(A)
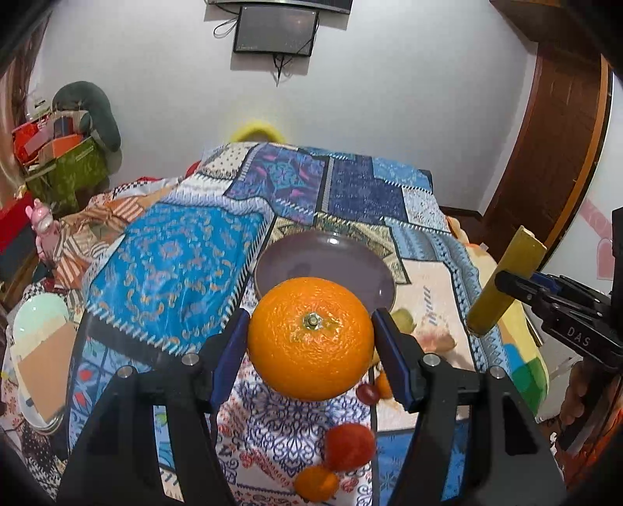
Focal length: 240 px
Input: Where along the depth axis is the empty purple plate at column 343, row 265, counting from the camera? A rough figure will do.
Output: The depth is 0.36 meters.
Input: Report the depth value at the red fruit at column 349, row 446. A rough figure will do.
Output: The red fruit at column 349, row 446 sits about 0.14 meters away.
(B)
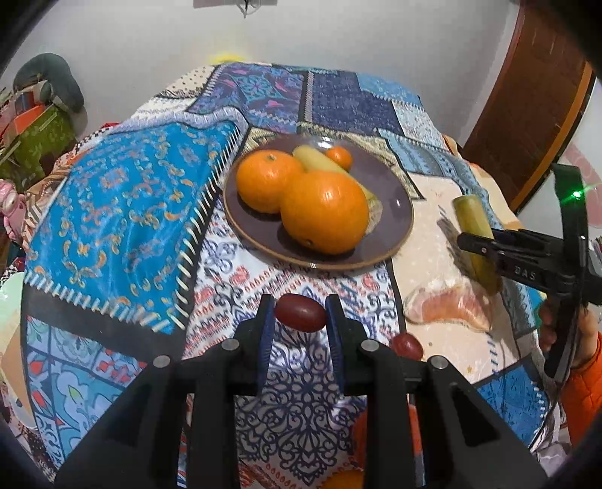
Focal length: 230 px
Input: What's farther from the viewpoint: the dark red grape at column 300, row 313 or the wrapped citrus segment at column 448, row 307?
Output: The wrapped citrus segment, by depth.
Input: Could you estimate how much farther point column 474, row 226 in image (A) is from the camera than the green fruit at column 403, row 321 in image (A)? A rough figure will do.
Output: About 1.64 meters further away.
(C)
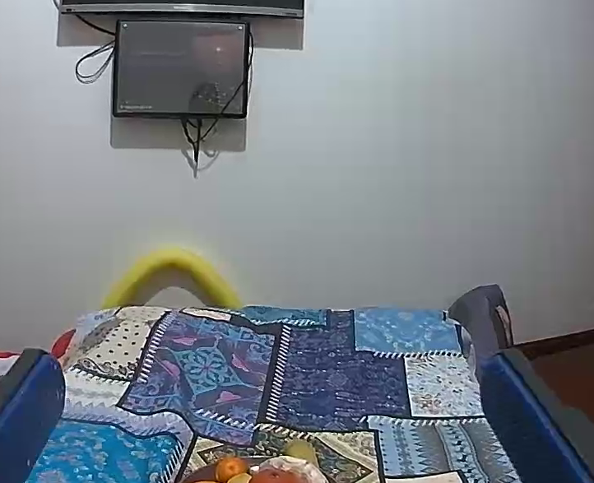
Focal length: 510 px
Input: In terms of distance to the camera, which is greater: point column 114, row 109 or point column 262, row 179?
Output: The more distant is point column 262, row 179.
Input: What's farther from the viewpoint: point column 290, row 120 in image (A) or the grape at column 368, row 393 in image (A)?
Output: point column 290, row 120 in image (A)
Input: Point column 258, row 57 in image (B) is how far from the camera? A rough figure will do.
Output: Looks like 0.91 meters.
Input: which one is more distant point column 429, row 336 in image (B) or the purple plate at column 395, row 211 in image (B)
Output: The farther one is the purple plate at column 395, row 211 in image (B).
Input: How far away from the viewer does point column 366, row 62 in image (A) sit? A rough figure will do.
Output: I'd say 1.01 meters.
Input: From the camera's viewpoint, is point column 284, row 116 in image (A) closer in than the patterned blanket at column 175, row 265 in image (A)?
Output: No
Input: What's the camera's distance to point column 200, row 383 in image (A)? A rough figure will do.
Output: Point column 200, row 383 in image (A) sits about 0.06 meters away.
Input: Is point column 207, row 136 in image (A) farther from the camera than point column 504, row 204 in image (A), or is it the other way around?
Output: Point column 504, row 204 in image (A), it's more distant.
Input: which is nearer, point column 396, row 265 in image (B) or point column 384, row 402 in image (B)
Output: Point column 384, row 402 in image (B) is nearer.
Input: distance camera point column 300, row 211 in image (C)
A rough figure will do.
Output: Roughly 1.62 meters from the viewpoint.
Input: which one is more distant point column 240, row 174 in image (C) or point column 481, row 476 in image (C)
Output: point column 240, row 174 in image (C)
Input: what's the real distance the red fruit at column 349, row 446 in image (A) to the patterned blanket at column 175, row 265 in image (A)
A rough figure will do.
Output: ~0.28 meters
